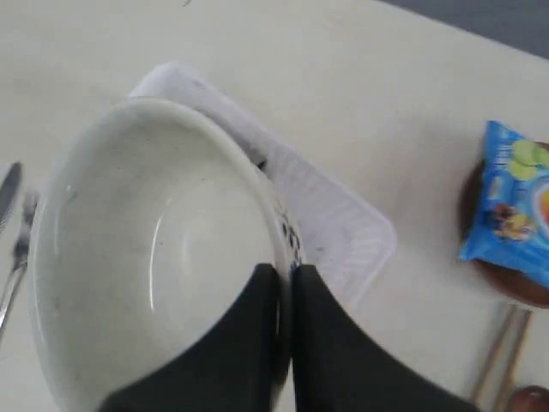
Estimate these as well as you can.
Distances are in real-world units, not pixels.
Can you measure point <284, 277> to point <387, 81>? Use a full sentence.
Point <284, 277> and point <387, 81> sit about 34.6 centimeters from each other.

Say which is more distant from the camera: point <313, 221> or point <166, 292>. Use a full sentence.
Comparing how far point <313, 221> and point <166, 292> are from the camera, the farther is point <313, 221>.

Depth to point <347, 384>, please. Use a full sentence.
Looking through the camera, point <347, 384> is about 6.2 centimeters away.

